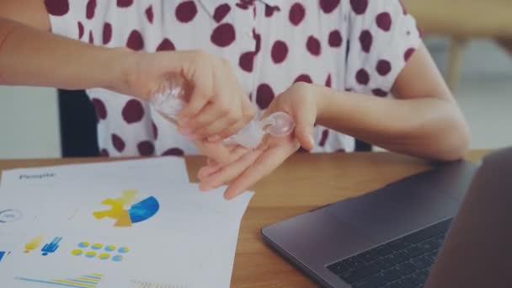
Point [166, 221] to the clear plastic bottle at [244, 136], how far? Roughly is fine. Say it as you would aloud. eleven centimetres
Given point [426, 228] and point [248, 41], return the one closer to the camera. point [426, 228]
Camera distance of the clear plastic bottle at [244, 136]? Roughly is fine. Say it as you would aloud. eighty-four centimetres
